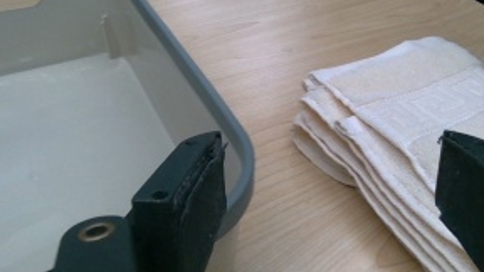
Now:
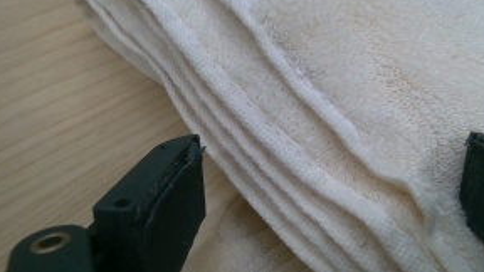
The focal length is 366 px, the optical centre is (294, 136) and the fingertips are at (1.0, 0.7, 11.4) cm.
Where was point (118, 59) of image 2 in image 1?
[306, 162]
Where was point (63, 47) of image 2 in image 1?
[277, 151]
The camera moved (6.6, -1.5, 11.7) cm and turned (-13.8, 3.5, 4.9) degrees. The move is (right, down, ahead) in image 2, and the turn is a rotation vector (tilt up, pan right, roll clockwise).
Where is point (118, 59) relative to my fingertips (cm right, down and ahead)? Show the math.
Same point in image 1: (306, 162)
Lens distortion: small
With the camera's turn undone = (306, 162) rotated by (13.8, -3.5, -4.9) degrees = (282, 73)
Parallax in x = 282 - 118 = 164 px
Pixels from centre = 282 - 294 = -12 px
Depth = (focal length × move right - pixels from centre × move ahead) / parallax = (366 × 6.6 - (-12) × 11.7) / 164 = (2415.6 - (-140.4)) / 164 = 2556 / 164 = 15.6 cm
Right of the camera = (x - centre x) × depth / focal length = (118 - 294) × 15.6 / 366 = -7.5 cm
Down from the camera = (y - centre y) × depth / focal length = (59 - 136) × 15.6 / 366 = -3.3 cm
From the fingertips = (right, down, depth) - fingertips = (-7.5, -3.3, 15.6) - (1.0, 0.7, 11.4) = (-8.5, -4.0, 4.2) cm
Between the fingers? no
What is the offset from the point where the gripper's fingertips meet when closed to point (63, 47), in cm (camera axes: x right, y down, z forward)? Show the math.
Same point in image 1: (277, 151)
Lens distortion: small
With the camera's turn undone = (277, 151) rotated by (13.8, -3.5, -4.9) degrees = (251, 64)
Parallax in x = 251 - 63 = 188 px
Pixels from centre = 251 - 294 = -43 px
Depth = (focal length × move right - pixels from centre × move ahead) / parallax = (366 × 6.6 - (-43) × 11.7) / 188 = (2415.6 - (-503.1)) / 188 = 2918.7 / 188 = 15.5 cm
Right of the camera = (x - centre x) × depth / focal length = (63 - 294) × 15.5 / 366 = -9.8 cm
Down from the camera = (y - centre y) × depth / focal length = (47 - 136) × 15.5 / 366 = -3.8 cm
From the fingertips = (right, down, depth) - fingertips = (-9.8, -3.8, 15.5) - (1.0, 0.7, 11.4) = (-10.8, -4.5, 4.1) cm
Between the fingers? no
